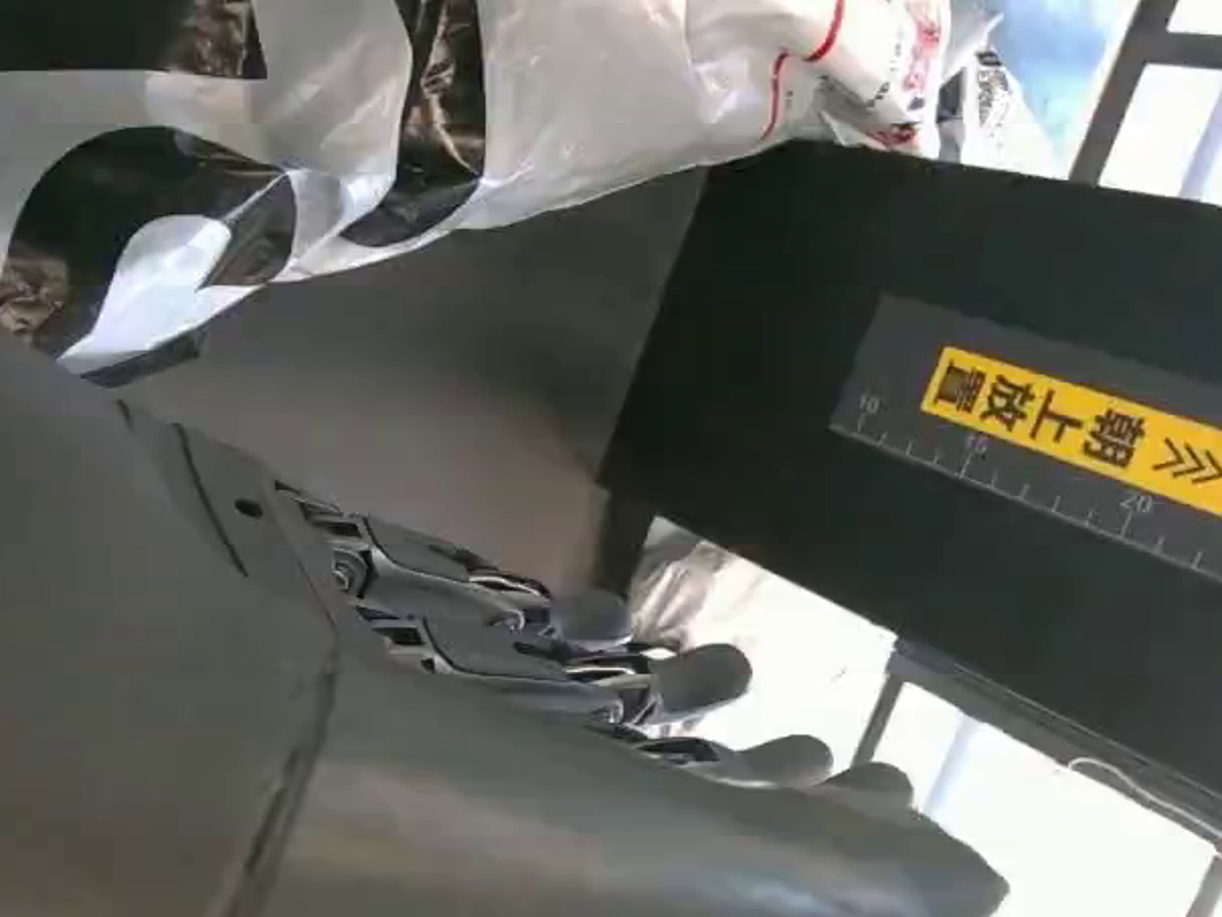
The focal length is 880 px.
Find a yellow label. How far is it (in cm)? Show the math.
Location: (1168, 454)
Endpoints: (1077, 466), (1102, 393)
Size in pixels = sqrt((1102 - 1077)^2 + (466 - 393)^2) = 77 px
Actual size: about 2.2 cm
Distance from the camera = focal length * actual size / size in pixels = 880 * 2.2 / 77 = 25.1 cm
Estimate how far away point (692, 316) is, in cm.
34.6
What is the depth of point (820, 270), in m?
0.313
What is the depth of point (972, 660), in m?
0.257
